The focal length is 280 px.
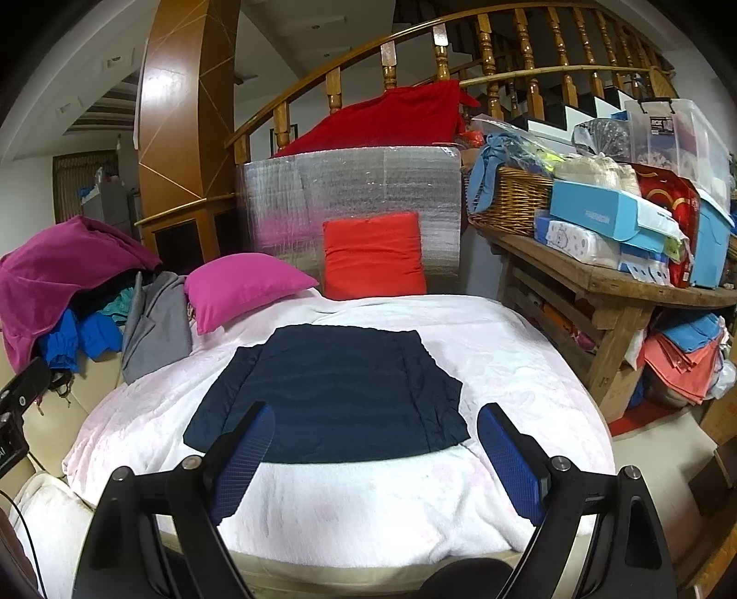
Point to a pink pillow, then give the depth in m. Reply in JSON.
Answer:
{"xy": [240, 286], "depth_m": 0.758}

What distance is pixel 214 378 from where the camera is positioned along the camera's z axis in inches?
24.71

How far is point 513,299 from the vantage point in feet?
4.068

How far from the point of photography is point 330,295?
1.066 m

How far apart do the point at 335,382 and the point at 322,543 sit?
277mm

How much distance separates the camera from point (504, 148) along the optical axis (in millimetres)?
658

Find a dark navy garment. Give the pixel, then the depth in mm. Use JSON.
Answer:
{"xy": [332, 392], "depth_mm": 477}

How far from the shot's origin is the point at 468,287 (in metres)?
1.332

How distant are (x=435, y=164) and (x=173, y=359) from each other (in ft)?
3.992

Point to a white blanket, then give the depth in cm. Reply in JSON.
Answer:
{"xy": [369, 507], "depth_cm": 35.2}

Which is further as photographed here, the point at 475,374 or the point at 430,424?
the point at 475,374

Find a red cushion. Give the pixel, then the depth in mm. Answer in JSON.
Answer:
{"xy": [373, 258], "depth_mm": 1095}

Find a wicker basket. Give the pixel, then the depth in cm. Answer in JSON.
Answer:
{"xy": [511, 198], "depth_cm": 74.0}

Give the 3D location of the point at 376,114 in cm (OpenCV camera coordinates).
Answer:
(1.1, -90.1, 97.1)

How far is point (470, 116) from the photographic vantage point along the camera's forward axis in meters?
1.008

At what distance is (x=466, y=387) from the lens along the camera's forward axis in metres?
0.564

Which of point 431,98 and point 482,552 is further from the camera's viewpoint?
point 431,98

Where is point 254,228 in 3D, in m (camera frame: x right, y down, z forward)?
(-0.557, -0.445, 1.186)

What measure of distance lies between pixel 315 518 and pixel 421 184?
46.85 inches

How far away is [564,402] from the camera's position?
19.19 inches

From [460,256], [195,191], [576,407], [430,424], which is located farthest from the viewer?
[460,256]

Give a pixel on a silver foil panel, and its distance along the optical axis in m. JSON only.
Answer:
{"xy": [350, 184], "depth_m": 1.104}

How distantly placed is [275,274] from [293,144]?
2.181 ft
